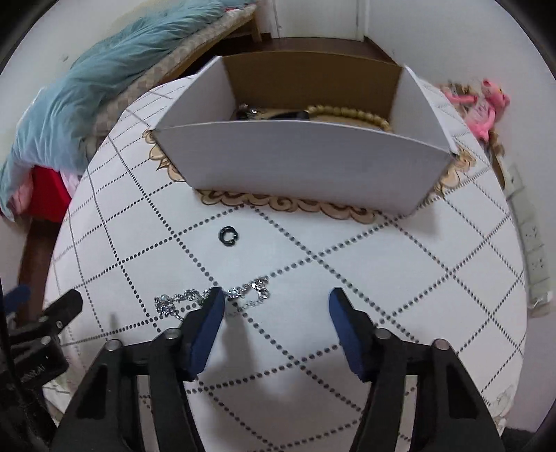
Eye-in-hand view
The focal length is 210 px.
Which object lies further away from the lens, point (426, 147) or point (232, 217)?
point (232, 217)

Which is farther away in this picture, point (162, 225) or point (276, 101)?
point (276, 101)

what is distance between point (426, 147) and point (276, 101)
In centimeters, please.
16 centimeters

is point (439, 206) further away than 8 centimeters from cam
yes

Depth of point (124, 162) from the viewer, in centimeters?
20 centimeters

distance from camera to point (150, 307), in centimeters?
13 centimeters

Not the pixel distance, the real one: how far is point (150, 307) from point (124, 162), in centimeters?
18 centimeters

